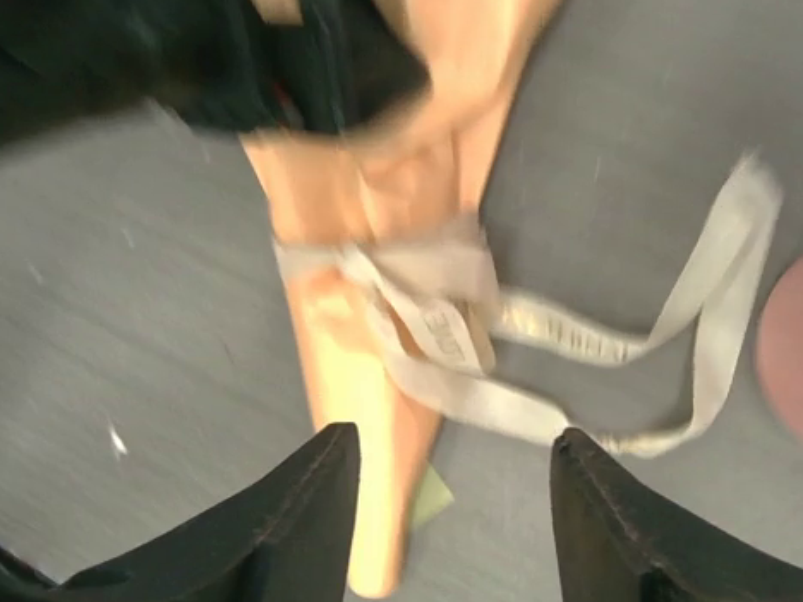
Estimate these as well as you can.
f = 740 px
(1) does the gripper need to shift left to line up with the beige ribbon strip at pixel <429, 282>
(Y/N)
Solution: Y
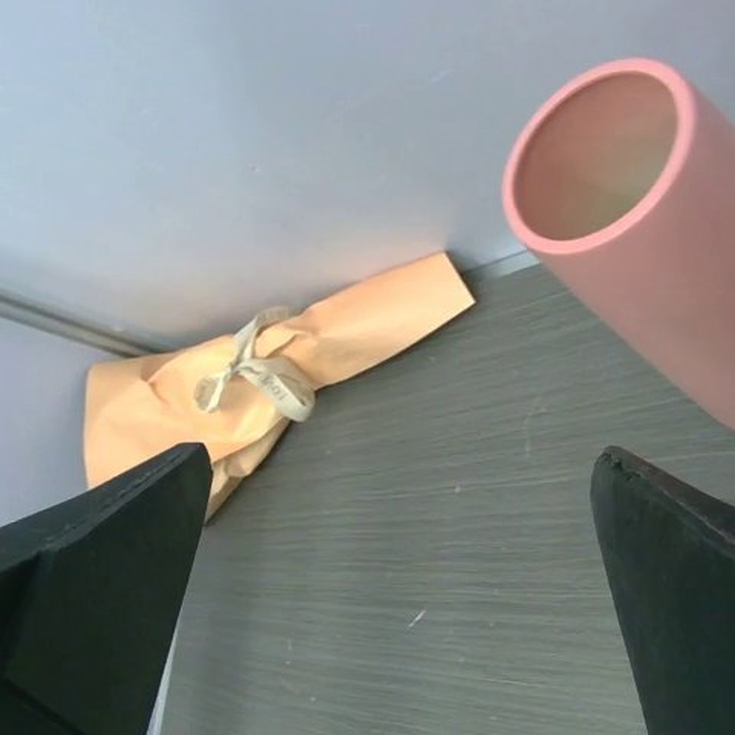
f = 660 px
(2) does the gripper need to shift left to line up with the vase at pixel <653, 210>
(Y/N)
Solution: N
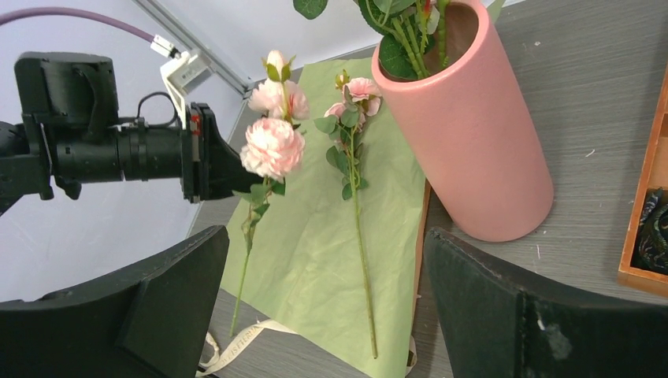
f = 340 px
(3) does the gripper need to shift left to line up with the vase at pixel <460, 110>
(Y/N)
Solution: N
